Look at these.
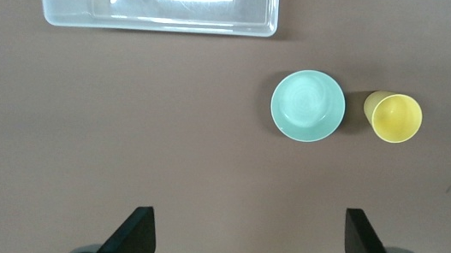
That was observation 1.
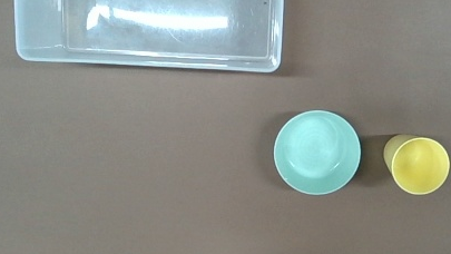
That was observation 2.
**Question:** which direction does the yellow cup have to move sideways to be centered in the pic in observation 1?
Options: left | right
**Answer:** left

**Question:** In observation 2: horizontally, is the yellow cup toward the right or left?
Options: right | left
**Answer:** right

